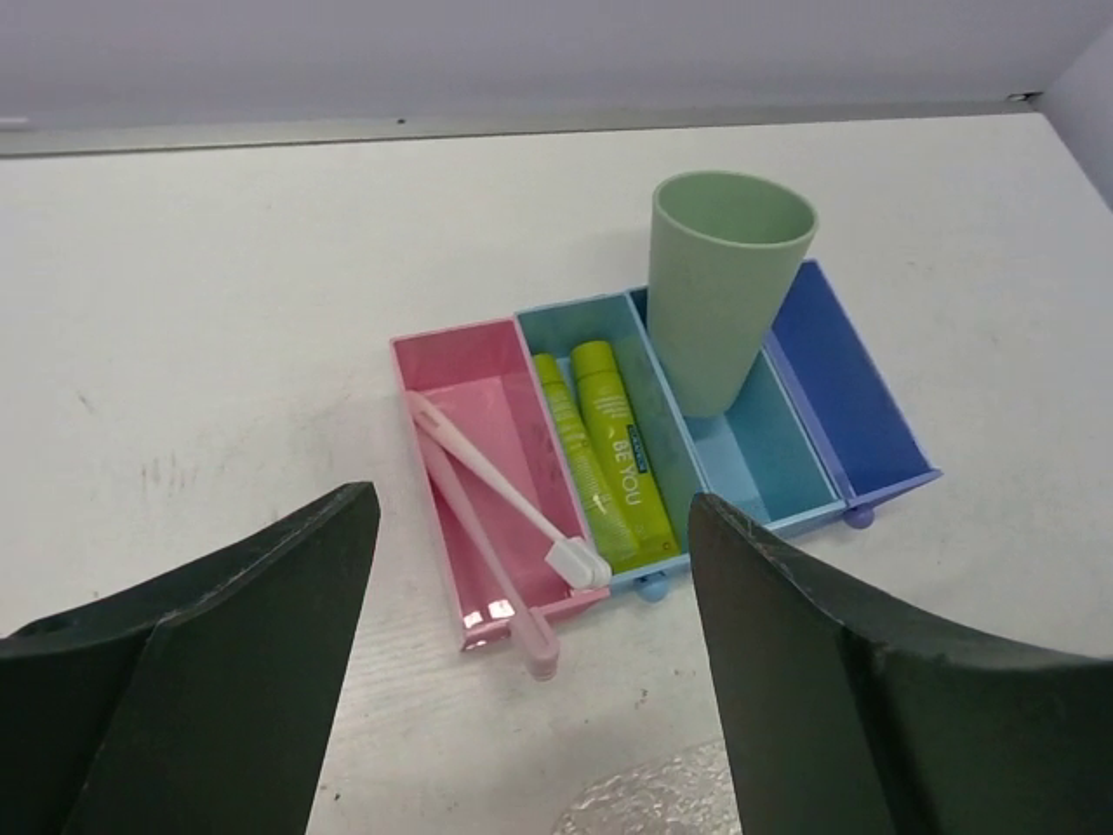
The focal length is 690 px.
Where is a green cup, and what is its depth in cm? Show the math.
Position in the image: (705, 317)
Edges: (663, 365), (752, 176)
Apparent size = √((752 - 663)² + (365 - 176)²) = 209 px
Real size ≈ 11.8 cm
Distance = focal length · real size / apparent size = 690 · 11.8 / 209 = 39.0 cm
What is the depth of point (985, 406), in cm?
53.8
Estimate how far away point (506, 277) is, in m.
0.495
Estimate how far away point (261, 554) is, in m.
0.101
